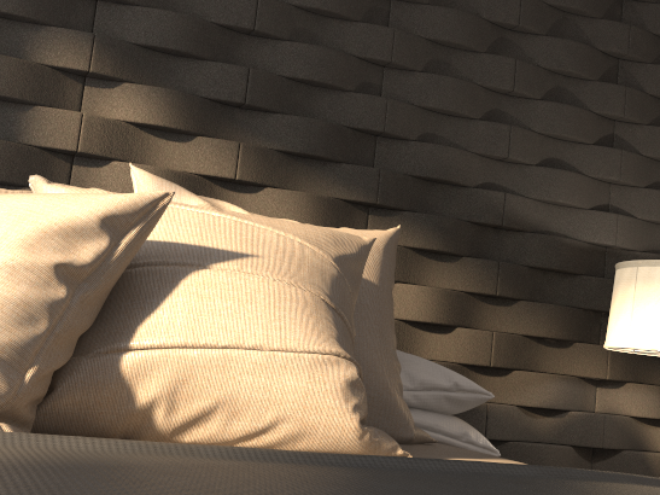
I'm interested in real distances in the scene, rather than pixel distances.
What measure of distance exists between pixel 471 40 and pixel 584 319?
889mm

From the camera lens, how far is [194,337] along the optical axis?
1585mm

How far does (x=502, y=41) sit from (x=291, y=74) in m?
0.70

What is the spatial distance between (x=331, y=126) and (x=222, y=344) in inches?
52.5

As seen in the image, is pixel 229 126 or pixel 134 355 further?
pixel 229 126

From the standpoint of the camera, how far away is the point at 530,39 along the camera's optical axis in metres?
3.13

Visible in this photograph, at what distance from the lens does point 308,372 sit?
5.32 ft

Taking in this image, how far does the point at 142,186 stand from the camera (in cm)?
218

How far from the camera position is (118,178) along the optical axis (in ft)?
8.58

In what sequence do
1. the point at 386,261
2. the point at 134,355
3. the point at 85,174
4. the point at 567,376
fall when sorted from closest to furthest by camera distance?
the point at 134,355 < the point at 386,261 < the point at 85,174 < the point at 567,376

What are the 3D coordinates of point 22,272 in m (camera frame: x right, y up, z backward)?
(-0.42, -0.03, -1.46)

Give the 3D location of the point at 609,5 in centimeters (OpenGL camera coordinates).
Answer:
(88, 76, -325)

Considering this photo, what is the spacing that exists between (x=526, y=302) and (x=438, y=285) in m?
0.28

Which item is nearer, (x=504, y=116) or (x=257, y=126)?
(x=257, y=126)

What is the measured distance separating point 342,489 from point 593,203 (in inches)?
88.2

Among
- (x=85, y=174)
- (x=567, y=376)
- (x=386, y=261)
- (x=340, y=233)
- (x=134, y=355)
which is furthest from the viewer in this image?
(x=567, y=376)

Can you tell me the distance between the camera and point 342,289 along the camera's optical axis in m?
1.83

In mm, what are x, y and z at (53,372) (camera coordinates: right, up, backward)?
(-397, -178, -1554)

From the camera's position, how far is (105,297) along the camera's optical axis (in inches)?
62.5

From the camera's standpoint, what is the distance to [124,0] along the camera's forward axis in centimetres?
264

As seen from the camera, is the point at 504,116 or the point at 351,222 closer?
the point at 351,222

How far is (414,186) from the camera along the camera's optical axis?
2939 mm

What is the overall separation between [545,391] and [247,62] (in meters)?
1.25
